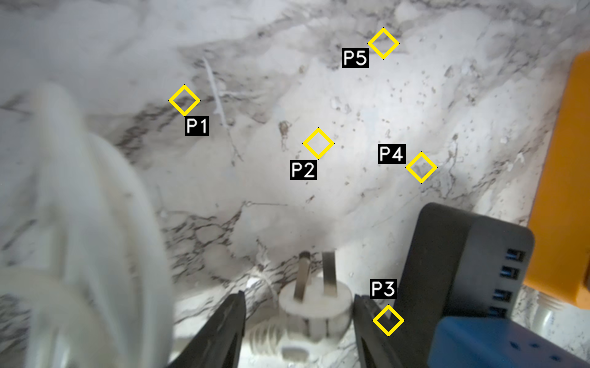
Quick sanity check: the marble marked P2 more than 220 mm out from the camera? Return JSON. {"result": false}
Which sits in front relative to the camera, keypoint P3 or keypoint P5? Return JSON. {"result": "keypoint P3"}
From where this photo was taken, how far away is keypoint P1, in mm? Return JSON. {"result_mm": 97}
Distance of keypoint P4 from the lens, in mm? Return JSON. {"result_mm": 129}
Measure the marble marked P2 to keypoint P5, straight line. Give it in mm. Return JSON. {"result_mm": 63}
